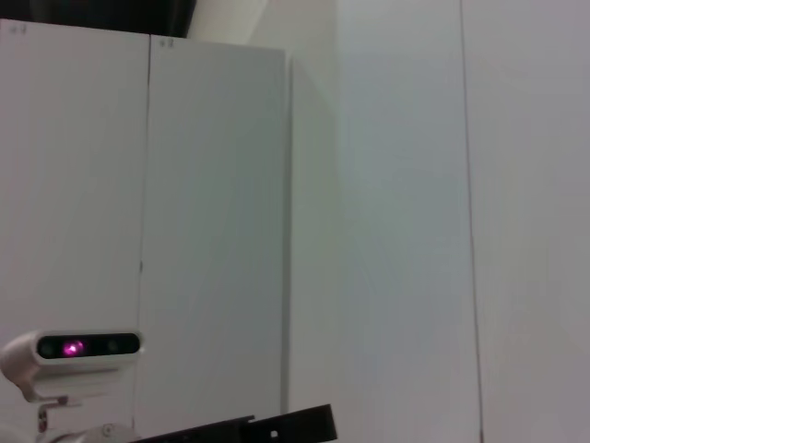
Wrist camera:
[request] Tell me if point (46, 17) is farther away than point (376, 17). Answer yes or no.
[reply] Yes.
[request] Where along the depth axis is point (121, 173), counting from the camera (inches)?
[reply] Point (121, 173) sits 43.2 inches from the camera.
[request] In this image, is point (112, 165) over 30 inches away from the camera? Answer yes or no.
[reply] Yes.
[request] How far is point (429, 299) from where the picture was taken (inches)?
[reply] In camera coordinates, point (429, 299) has a depth of 25.9 inches.
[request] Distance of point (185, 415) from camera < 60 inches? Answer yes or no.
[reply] Yes.
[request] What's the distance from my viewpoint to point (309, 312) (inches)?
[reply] Point (309, 312) has a depth from the camera of 41.0 inches.
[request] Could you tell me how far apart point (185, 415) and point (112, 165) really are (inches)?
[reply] The distance of point (185, 415) from point (112, 165) is about 19.8 inches.
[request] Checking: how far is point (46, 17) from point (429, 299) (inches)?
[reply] The vector from point (46, 17) to point (429, 299) has a length of 131.4 inches.
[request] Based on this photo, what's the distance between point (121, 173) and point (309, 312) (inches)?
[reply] Point (309, 312) lies at a distance from point (121, 173) of about 17.9 inches.
